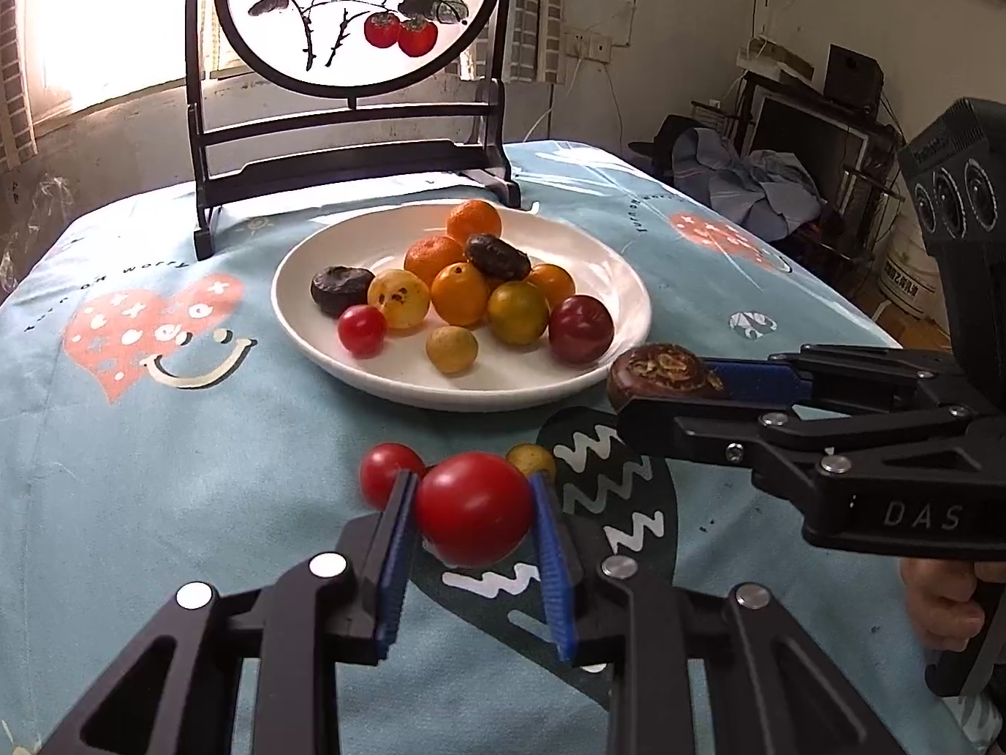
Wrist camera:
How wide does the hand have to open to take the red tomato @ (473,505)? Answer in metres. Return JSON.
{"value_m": 0.029}
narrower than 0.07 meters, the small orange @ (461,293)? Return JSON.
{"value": true}
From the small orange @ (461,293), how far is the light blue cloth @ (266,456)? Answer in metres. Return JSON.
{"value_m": 0.147}
